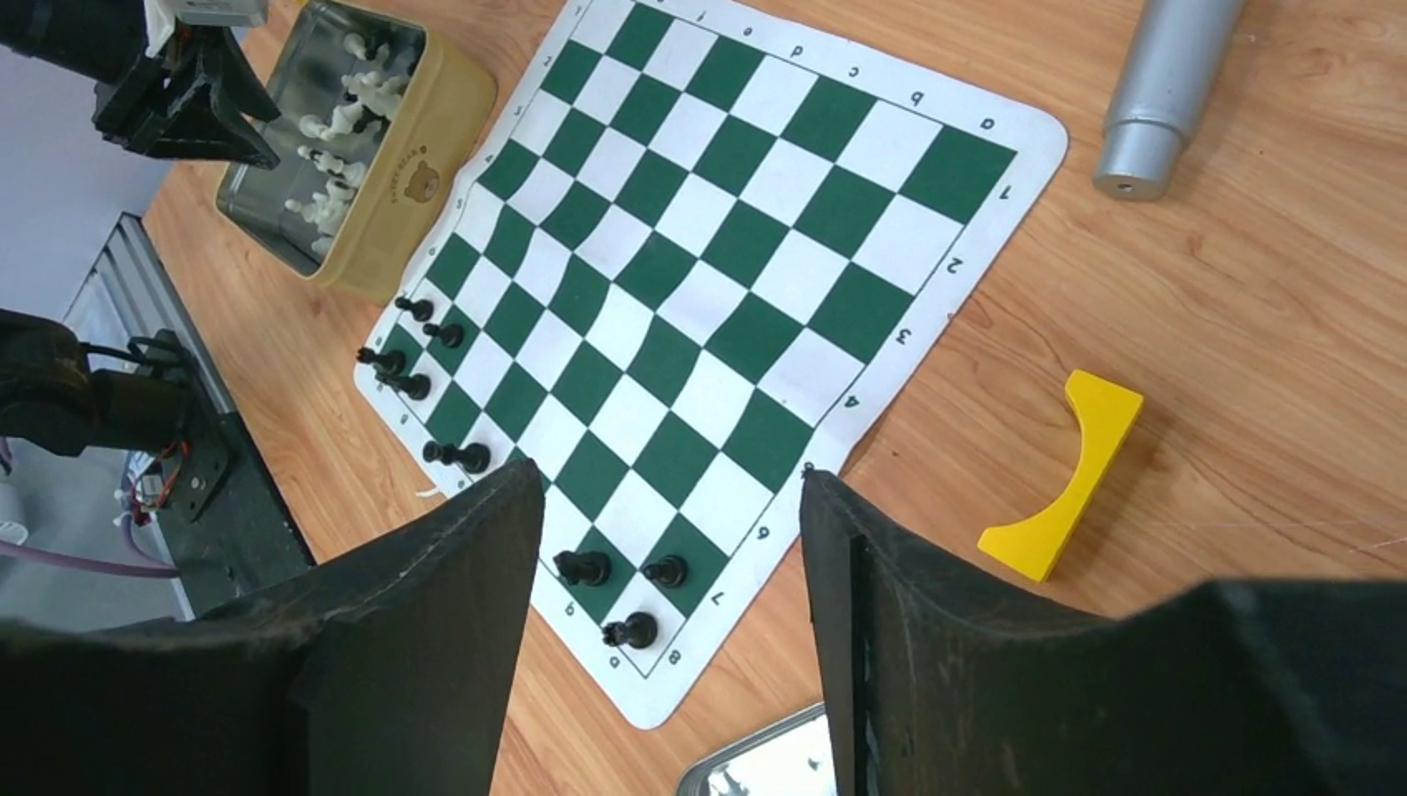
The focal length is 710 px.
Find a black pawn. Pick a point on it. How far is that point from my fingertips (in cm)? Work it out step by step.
Where the fingertips would meet: at (668, 480), depth ≈ 14.9 cm
Black pawn: at (632, 630), depth ≈ 34.4 cm
Ahead = object depth − fingertip depth = 34.4 − 14.9 = 19.5 cm
Right of the fingertips ≈ -2.5 cm
Down from the fingertips ≈ 9.7 cm
Distance = √(ahead² + right² + down²) = √(19.5² + (-2.5)² + 9.7²) = 21.9 cm
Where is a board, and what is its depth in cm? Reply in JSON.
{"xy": [745, 194], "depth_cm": 36.9}
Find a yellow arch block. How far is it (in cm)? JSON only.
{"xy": [1022, 546], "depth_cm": 25.4}
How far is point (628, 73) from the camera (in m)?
0.428
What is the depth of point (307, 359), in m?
0.539
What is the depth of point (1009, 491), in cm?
28.3
